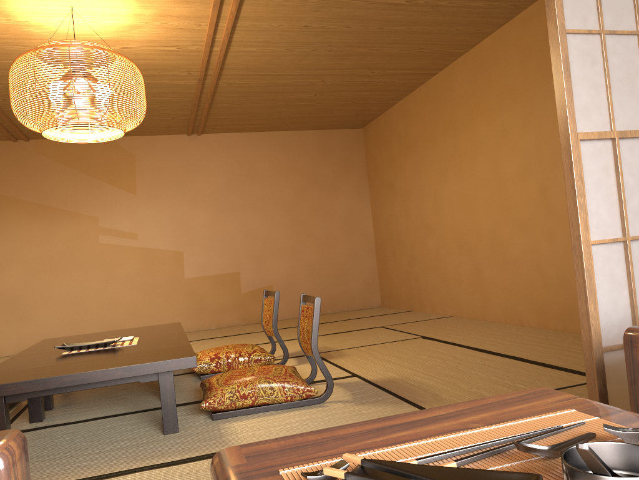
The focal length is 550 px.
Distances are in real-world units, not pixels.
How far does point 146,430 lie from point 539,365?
7.13ft

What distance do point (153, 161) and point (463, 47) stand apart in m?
3.96

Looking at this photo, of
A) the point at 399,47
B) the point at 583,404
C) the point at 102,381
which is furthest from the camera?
the point at 399,47

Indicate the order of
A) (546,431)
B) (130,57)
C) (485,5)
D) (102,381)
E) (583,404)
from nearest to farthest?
(546,431) < (583,404) < (102,381) < (485,5) < (130,57)

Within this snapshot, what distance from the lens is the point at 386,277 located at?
7.41m

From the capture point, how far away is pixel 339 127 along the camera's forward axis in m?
7.52

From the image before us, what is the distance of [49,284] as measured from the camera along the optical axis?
21.5ft

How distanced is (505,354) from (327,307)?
4043mm

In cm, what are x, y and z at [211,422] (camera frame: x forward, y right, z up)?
(271, -53, -84)

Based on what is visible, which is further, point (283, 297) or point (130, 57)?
point (283, 297)

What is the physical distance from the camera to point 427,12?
4.16 m

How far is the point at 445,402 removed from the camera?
8.61ft

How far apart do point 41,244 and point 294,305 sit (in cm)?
316

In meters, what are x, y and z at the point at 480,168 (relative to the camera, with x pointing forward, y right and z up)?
(5.07, 1.48, 0.76)

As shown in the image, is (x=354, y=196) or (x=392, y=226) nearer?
(x=392, y=226)

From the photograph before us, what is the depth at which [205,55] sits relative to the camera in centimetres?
450

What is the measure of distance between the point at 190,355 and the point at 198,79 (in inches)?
128

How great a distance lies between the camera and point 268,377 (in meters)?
2.86

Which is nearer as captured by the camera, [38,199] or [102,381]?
[102,381]

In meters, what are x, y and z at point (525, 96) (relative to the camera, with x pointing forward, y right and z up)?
(4.39, 1.63, 1.22)

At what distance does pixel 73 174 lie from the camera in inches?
262

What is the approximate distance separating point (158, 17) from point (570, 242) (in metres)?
3.34

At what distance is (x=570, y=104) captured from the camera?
151cm
